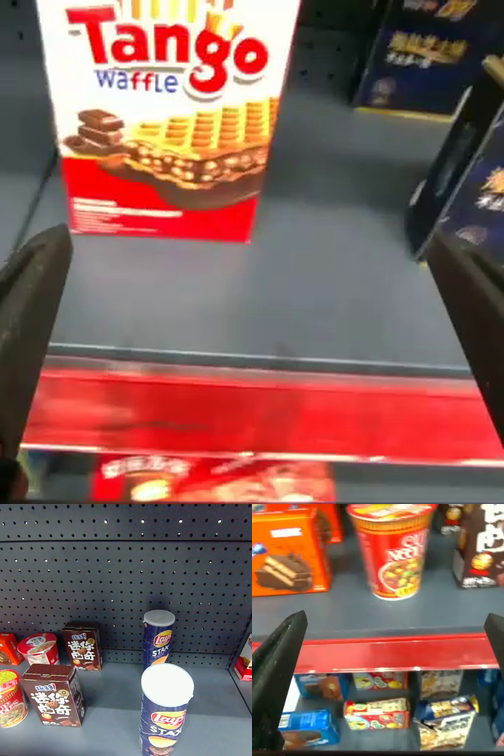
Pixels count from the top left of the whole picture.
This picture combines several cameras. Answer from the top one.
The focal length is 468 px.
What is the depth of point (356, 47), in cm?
39.2
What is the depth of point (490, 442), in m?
0.221
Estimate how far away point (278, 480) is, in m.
0.468
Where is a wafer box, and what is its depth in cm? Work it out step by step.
Position in the image: (165, 121)
Edges: (54, 121), (275, 121)
Apparent span = 275 − 54 = 221 px
Actual span ≈ 9.9 cm
Distance = focal length × actual span ÷ apparent span = 468 × 9.9 ÷ 221 = 21.0 cm
